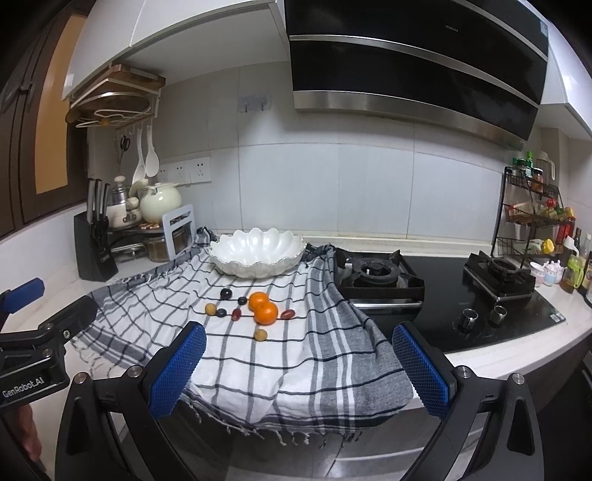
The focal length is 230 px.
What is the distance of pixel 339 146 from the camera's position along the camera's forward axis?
667 mm

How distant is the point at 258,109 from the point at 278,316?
0.642 m

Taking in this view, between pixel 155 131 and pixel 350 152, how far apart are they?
29.64 inches

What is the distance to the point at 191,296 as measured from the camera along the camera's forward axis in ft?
1.571

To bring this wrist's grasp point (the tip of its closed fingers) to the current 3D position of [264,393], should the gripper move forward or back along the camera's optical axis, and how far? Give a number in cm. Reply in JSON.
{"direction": "forward", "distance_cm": 14.9}

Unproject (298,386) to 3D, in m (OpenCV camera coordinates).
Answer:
(-0.001, 0.189, 0.289)

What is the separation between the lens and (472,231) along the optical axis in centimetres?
72.1

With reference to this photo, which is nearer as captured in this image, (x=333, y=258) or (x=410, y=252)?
(x=333, y=258)

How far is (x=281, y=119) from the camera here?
648 mm

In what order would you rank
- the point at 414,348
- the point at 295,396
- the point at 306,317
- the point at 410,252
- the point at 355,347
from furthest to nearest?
1. the point at 410,252
2. the point at 306,317
3. the point at 355,347
4. the point at 295,396
5. the point at 414,348

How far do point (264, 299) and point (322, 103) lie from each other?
534 mm

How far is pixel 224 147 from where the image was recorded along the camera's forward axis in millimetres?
696

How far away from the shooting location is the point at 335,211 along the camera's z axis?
0.754 m

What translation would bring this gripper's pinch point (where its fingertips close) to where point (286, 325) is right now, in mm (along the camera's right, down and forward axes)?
(-27, 100, 295)

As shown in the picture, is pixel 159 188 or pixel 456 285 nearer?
pixel 456 285

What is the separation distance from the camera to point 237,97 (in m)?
0.622

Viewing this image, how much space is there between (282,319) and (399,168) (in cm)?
60.2

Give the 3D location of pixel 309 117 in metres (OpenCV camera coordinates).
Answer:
(0.034, -0.439, 0.638)

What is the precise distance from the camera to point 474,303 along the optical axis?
446 mm

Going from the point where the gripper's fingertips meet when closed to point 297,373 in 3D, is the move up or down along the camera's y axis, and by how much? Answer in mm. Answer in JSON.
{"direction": "down", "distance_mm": 142}

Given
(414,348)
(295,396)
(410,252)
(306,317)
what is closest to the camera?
(414,348)

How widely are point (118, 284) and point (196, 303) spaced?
0.300 meters

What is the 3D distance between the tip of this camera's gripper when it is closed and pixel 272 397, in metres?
0.220

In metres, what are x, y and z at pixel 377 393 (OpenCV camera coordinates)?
(0.108, 0.192, 0.260)

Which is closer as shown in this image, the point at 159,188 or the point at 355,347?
the point at 355,347

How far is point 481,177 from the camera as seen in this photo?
634mm

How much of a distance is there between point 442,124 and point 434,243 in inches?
16.85
